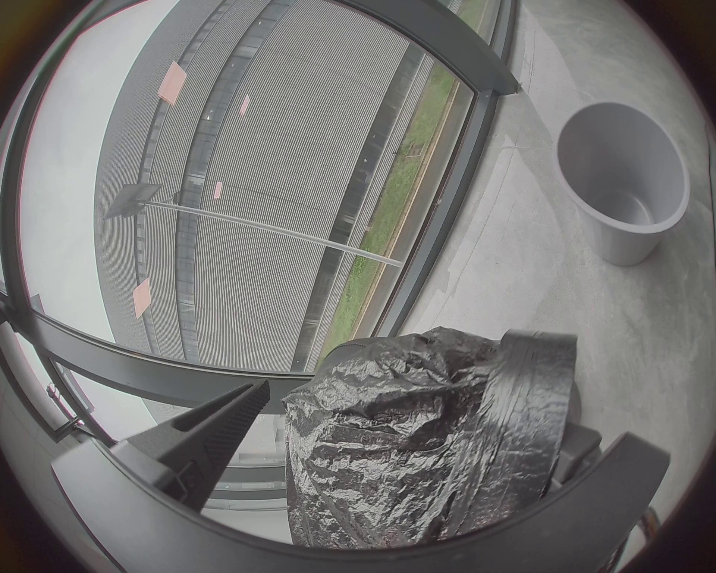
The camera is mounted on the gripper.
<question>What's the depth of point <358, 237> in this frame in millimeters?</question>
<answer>Its depth is about 657 mm.</answer>
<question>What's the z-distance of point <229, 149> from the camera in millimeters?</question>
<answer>Depth: 443 mm.</answer>
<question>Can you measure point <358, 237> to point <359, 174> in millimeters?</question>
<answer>I get 209 mm.</answer>
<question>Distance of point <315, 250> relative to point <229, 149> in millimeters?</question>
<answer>Somewhere around 434 mm.</answer>
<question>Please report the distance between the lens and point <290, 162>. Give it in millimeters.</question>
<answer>Its depth is about 509 mm.</answer>
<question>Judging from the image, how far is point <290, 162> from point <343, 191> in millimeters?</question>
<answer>Roughly 190 mm in a straight line.</answer>
